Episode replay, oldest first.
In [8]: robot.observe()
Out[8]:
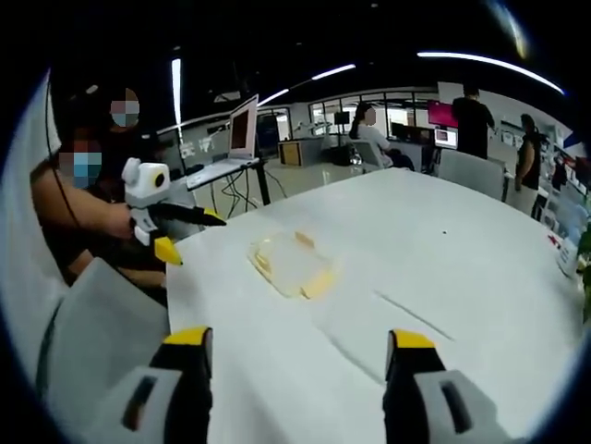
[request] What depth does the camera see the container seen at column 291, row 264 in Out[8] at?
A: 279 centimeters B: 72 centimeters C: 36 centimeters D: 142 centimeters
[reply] C
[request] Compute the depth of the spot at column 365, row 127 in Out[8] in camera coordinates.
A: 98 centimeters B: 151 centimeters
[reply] B
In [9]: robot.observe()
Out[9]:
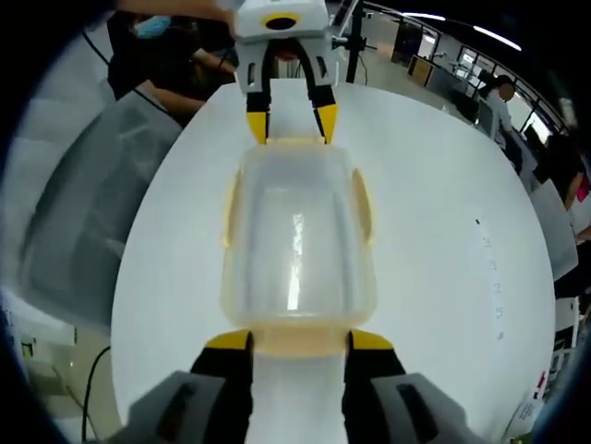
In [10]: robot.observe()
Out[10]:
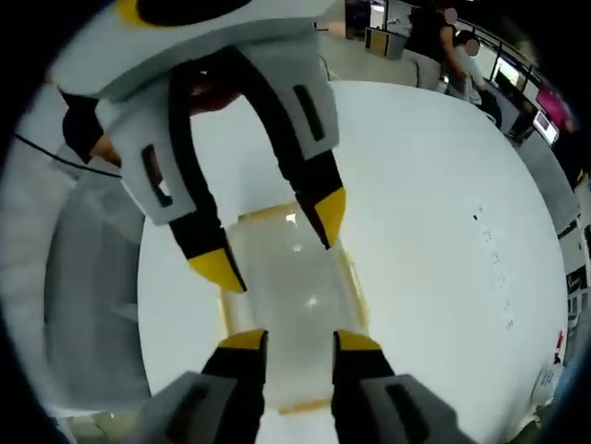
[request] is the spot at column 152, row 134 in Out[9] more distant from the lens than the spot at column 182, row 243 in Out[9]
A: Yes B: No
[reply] A
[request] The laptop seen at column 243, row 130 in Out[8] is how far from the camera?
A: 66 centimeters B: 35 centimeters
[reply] A
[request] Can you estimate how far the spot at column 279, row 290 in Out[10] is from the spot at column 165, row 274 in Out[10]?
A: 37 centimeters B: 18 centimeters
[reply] B
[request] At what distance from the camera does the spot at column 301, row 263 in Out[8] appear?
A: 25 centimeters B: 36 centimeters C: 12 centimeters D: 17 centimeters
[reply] B
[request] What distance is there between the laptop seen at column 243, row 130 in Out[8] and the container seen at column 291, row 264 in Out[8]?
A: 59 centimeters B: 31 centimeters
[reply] A
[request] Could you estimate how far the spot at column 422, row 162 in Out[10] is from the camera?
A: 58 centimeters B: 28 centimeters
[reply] B
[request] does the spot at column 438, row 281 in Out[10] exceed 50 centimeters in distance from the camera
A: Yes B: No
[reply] B
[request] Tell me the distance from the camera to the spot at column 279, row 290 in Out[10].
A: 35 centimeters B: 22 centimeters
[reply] B
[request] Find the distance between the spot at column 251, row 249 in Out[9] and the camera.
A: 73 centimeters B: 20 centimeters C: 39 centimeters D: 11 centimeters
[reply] B
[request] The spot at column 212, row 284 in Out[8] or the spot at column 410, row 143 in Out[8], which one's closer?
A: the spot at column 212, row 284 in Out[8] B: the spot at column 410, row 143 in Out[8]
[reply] A
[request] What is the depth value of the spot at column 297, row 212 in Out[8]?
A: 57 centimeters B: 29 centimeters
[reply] A
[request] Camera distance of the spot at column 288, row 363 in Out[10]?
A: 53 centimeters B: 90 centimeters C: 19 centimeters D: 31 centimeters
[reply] C
